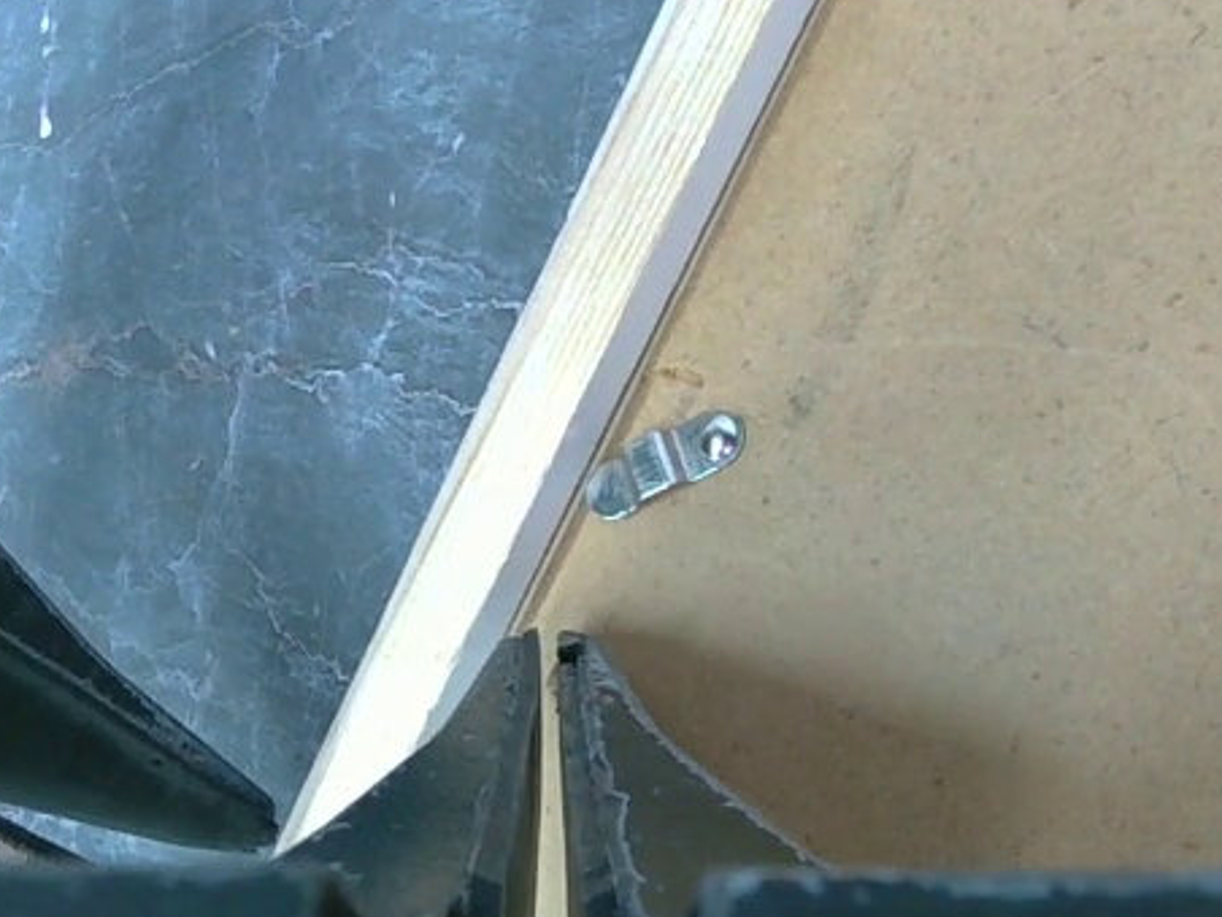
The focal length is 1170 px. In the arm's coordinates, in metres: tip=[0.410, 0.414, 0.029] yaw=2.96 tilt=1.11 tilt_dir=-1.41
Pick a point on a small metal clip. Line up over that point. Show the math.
Small metal clip: pixel (674, 455)
Going straight down, the gripper lands at: (592, 660)
Gap right in the image: about 0.015 m
Gap up in the image: about 0.026 m
Image right, in the arm's axes = (cos(yaw), sin(yaw)) = (cos(2.96), sin(2.96)) = (-0.984, 0.181)
Image up, in the arm's axes = (-sin(yaw), cos(yaw)) = (-0.181, -0.984)
Move = gap right * image right + gap up * image up = 0.015 * (-0.984, 0.181) + 0.026 * (-0.181, -0.984) = (-0.019, -0.023) m
Target = tip + move = (0.410, 0.414) + (-0.019, -0.023) = (0.391, 0.391) m
Length of the move = sqrt((-0.019)^2 + (-0.023)^2) = 0.030 m
Already lined up (within 0.02 m)? 0.030 >= 0.02, so no
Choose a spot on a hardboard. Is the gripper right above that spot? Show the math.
Hardboard: pixel (1185, 566)
Going straight down, the gripper lands at: (592, 660)
Gap right in the image: about 0.073 m
Gap up in the image: about 0.009 m
Image right, in the arm's axes = (cos(yaw), sin(yaw)) = (cos(2.96), sin(2.96)) = (-0.984, 0.181)
Image up, in the arm's axes = (-sin(yaw), cos(yaw)) = (-0.181, -0.984)
Move = gap right * image right + gap up * image up = 0.073 * (-0.984, 0.181) + 0.009 * (-0.181, -0.984) = (-0.073, 0.004) m
Target = tip + move = (0.410, 0.414) + (-0.073, 0.004) = (0.337, 0.418) m
Length of the move = sqrt((-0.073)^2 + 0.004^2) = 0.073 m
Lined up (within 0.02 m)? 0.073 >= 0.02, so no
